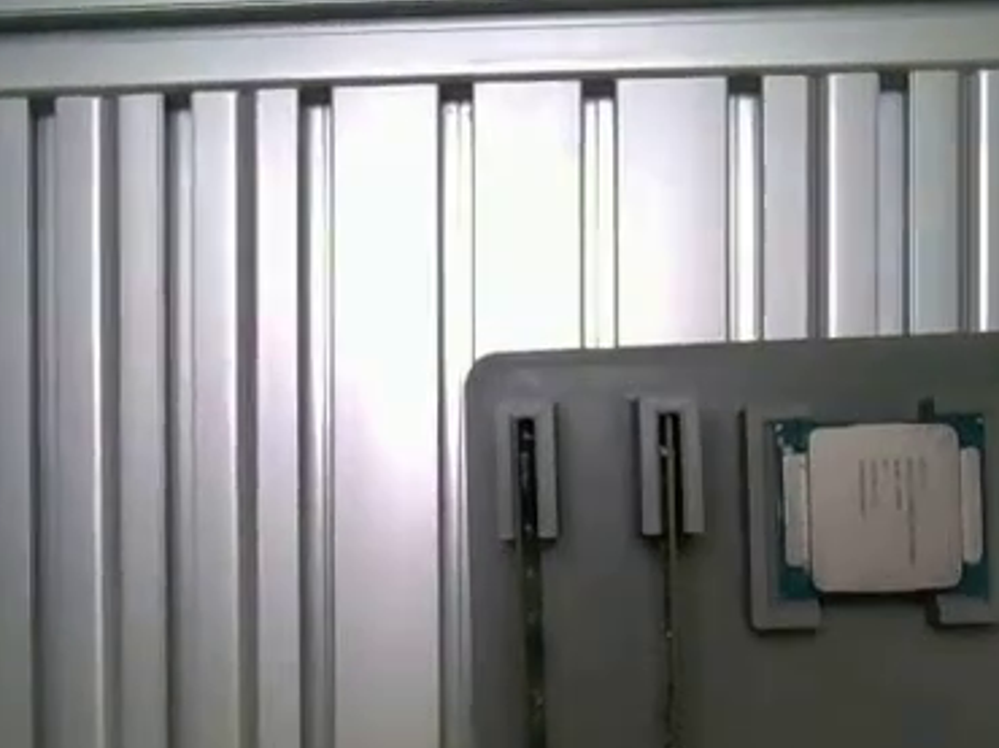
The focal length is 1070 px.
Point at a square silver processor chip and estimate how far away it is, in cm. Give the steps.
Position in the image: (881, 482)
Opposite edges: (881, 425), (881, 592)
Size in the image = 592 - 425 = 167 px
Real size ≈ 4.2 cm
Distance = focal length · real size / size in the image = 1070 · 4.2 / 167 = 26.9 cm
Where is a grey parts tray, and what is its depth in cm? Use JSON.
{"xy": [881, 746], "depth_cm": 28.0}
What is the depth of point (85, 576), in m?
0.298
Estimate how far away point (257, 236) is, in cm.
29.7
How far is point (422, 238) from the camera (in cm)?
29.4
